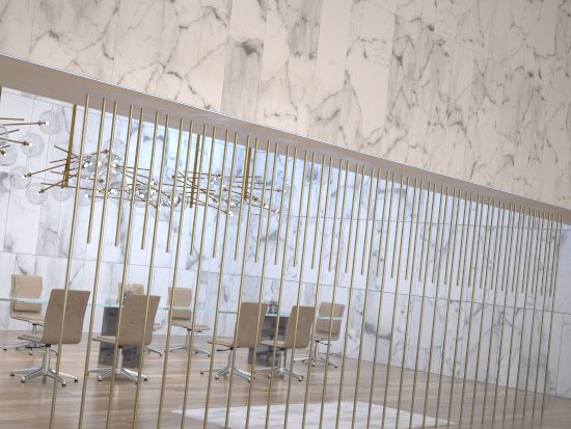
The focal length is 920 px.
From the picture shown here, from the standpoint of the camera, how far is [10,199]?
14372mm

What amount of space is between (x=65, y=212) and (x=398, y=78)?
332 inches

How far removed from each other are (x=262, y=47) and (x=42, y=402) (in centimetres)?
379

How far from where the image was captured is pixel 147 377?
10732 millimetres

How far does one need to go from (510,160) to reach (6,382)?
567 cm

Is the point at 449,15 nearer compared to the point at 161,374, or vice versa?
the point at 449,15

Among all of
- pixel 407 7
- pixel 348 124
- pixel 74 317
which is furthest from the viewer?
pixel 74 317

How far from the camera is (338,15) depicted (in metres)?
7.59

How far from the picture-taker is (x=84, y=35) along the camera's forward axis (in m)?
5.67

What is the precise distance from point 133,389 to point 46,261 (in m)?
5.84

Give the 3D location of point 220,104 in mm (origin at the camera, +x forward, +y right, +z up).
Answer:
(6601, -467, 787)

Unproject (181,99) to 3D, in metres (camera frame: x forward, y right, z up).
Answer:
(6.31, -0.72, 0.79)

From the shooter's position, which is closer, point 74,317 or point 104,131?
point 74,317

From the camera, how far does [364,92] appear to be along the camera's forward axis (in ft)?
25.9

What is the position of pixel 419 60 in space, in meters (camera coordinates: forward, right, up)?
(8.51, 1.21, 1.39)

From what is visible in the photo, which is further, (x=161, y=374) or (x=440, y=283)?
(x=440, y=283)

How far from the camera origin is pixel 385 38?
809cm

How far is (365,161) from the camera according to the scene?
28.0 feet

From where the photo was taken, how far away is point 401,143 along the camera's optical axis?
8.34 meters

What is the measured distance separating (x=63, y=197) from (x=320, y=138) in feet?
16.6

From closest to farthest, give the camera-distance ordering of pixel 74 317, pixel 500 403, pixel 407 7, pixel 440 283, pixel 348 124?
pixel 348 124 → pixel 407 7 → pixel 74 317 → pixel 500 403 → pixel 440 283

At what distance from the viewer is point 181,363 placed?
12.7 m

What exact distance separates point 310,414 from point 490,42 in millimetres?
4129
